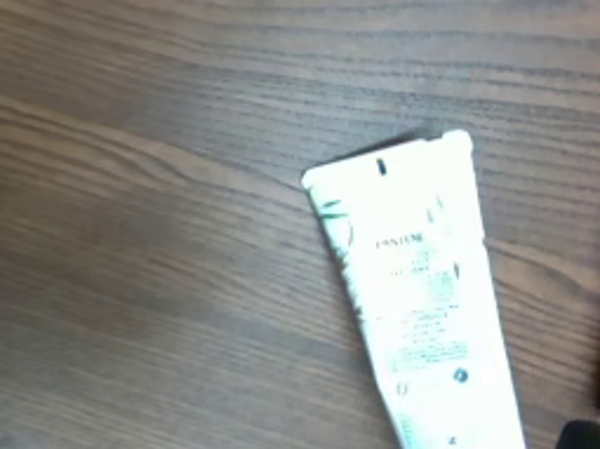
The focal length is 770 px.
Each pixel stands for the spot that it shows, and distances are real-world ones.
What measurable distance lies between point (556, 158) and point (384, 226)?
0.097 metres

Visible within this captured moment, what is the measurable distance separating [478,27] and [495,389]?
0.547 ft

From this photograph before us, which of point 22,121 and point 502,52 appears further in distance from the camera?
point 502,52

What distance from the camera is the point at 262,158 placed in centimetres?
37.3

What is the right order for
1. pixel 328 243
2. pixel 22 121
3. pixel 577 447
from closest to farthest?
pixel 577 447 < pixel 22 121 < pixel 328 243

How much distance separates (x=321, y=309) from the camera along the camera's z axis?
38.6 centimetres

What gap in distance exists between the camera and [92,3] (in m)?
0.352

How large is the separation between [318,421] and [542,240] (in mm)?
139

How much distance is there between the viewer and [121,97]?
359mm

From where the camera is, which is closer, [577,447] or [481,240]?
[577,447]

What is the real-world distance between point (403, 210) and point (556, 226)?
3.45 inches

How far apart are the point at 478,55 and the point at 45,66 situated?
0.679ft

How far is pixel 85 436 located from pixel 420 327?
0.557ft

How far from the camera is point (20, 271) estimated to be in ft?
1.181

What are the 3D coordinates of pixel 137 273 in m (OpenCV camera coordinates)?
(-0.080, 0.024, 0.370)

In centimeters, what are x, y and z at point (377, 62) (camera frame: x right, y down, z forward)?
(3.5, -7.8, 37.8)

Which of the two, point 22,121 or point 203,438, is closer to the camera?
point 22,121

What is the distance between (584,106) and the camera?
1.301ft

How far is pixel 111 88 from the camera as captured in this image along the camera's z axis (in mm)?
358

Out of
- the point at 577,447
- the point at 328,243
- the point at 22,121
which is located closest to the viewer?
the point at 577,447

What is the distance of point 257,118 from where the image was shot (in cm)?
37.1

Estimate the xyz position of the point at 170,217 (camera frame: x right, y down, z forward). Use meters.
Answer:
(-0.063, -0.003, 0.369)

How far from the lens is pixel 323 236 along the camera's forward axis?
1.255 feet
